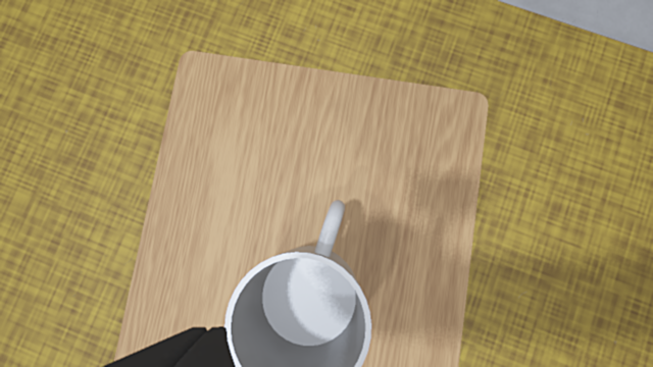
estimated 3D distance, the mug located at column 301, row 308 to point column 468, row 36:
10.7 inches.
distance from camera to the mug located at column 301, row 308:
12.0 inches.
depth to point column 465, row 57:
13.1 inches.
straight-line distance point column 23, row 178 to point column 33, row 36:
5.1 inches.
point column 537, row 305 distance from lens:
12.1 inches.
